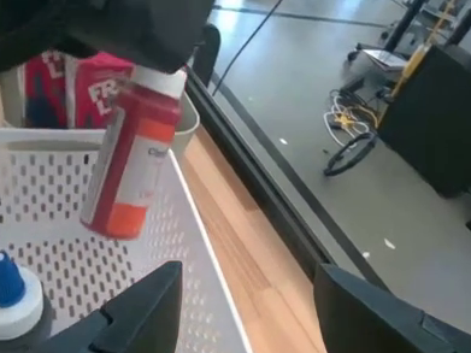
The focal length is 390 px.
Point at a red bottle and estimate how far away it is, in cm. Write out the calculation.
Position in the image: (129, 152)
Edges: (102, 143), (165, 159)
Size in the image = √((165 - 102)² + (159 - 143)²) = 65 px
True size ≈ 3.4 cm
Distance = focal length × true size / size in the image = 390 × 3.4 / 65 = 20.4 cm
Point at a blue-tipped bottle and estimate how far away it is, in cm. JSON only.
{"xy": [1, 299], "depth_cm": 15.1}
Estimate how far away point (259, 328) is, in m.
0.295
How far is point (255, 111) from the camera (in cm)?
214.1
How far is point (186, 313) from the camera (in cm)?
24.5
